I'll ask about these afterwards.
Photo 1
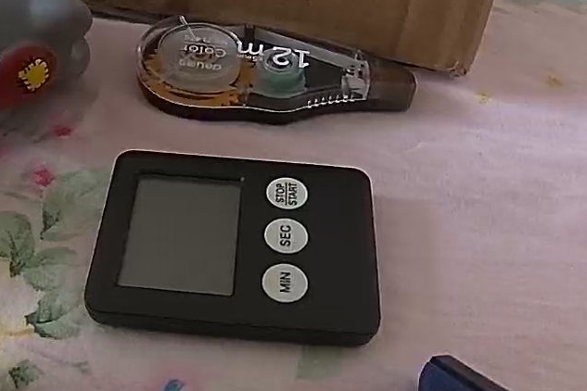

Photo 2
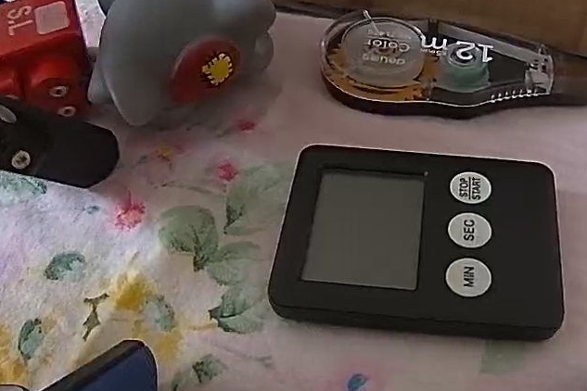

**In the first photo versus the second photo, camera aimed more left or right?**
right

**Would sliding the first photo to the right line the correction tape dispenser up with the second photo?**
yes

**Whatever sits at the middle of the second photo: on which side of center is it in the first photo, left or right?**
left

